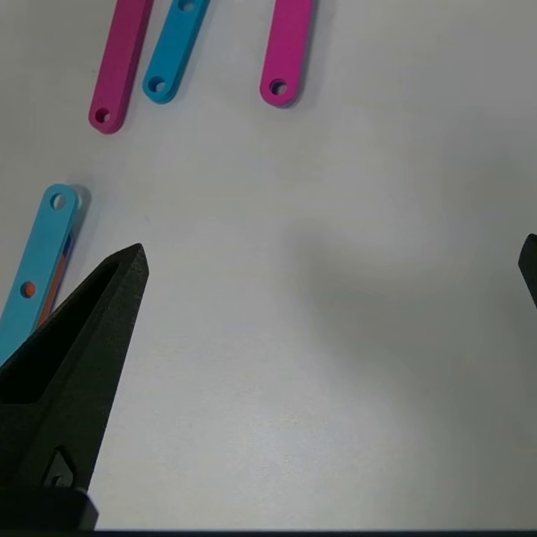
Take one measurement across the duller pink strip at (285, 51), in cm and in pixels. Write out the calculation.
Actual size ~ 2.1 cm
Endpoints: (267, 48), (306, 55)
Size in the image = sqrt((306 - 267)**2 + (55 - 48)**2) = 40 px
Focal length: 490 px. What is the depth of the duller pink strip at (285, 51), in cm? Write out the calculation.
Distance from the camera = focal length * actual size / size in the image = 490 * 2.1 / 40 = 25.7 cm
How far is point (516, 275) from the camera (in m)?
0.23
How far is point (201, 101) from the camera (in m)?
0.27
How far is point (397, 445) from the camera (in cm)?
22.9
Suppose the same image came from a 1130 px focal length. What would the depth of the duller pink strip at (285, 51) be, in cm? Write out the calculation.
Distance from the camera = focal length * actual size / size in the image = 1130 * 2.1 / 40 = 59.3 cm
